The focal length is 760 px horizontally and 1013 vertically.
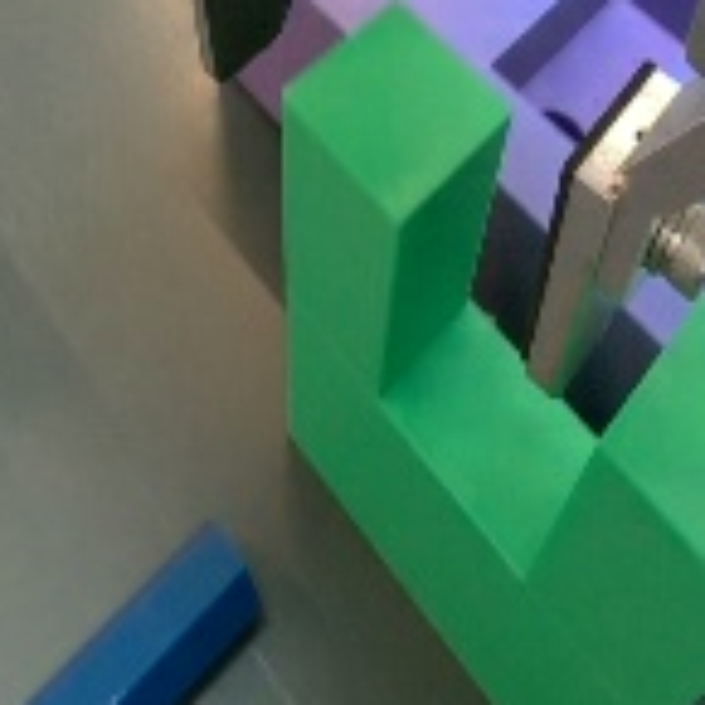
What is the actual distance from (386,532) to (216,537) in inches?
1.68

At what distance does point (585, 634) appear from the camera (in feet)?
0.46

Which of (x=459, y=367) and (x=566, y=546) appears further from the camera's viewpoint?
(x=459, y=367)

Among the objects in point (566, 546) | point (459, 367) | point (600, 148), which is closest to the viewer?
point (600, 148)

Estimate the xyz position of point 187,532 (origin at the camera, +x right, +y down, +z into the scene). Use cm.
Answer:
(-4.4, 3.6, 20.4)

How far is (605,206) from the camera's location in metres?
0.10

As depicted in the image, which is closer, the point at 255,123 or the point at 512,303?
the point at 512,303

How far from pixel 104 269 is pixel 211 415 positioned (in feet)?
0.17

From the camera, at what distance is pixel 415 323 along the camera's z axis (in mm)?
154

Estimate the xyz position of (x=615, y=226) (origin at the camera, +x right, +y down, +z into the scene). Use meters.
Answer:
(0.037, -0.014, 0.108)

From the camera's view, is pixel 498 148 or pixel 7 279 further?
pixel 7 279

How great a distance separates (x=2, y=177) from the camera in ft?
0.82

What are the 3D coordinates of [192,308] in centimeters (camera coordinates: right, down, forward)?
(-4.9, -1.0, 23.3)

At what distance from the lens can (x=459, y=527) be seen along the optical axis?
159 mm

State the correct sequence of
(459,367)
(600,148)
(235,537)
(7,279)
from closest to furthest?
(600,148)
(459,367)
(235,537)
(7,279)

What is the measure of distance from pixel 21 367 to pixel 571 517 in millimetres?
165

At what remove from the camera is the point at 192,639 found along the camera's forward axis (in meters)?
0.18

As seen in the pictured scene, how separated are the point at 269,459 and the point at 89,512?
0.163 ft

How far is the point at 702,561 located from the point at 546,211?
9.4 cm

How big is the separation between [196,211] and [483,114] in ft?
0.45

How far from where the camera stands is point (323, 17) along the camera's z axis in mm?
212

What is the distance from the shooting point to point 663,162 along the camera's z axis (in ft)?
0.32

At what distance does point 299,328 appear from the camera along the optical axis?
0.577ft
